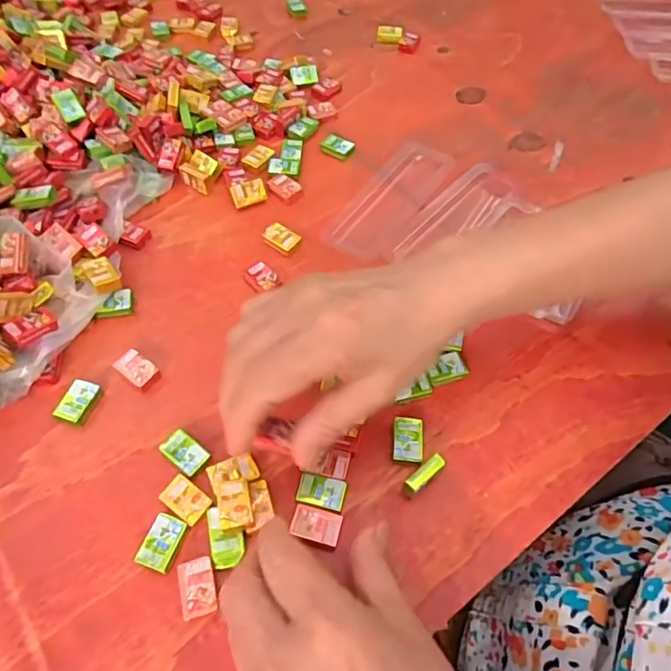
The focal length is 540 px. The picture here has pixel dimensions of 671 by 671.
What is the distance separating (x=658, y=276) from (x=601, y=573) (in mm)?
168

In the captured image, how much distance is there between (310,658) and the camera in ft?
0.617

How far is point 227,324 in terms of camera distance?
355 mm

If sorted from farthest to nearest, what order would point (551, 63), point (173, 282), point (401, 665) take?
1. point (551, 63)
2. point (173, 282)
3. point (401, 665)

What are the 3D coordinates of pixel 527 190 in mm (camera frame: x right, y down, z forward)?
(151, -114, 423)

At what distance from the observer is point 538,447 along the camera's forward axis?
0.314 metres

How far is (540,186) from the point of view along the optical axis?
0.429 m

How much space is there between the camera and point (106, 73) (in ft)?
1.460

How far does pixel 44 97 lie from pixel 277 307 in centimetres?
31.2

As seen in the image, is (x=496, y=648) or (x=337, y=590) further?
(x=496, y=648)

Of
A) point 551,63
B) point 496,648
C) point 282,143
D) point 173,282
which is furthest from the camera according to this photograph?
point 551,63

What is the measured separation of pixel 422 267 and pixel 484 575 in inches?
6.28

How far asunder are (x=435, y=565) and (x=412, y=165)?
0.305m

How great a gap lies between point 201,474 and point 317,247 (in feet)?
0.589

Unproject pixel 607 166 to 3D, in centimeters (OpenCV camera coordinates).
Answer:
(23.1, -14.4, 45.6)

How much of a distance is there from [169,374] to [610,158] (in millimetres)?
405

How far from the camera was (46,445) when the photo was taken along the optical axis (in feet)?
0.997

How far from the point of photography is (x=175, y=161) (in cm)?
41.7

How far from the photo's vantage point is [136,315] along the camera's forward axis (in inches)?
14.09

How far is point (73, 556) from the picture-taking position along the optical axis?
0.273m

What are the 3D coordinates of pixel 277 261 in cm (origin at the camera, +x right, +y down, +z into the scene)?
(-4.2, -5.4, 38.8)

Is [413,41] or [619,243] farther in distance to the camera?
[413,41]

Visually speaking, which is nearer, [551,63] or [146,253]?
[146,253]
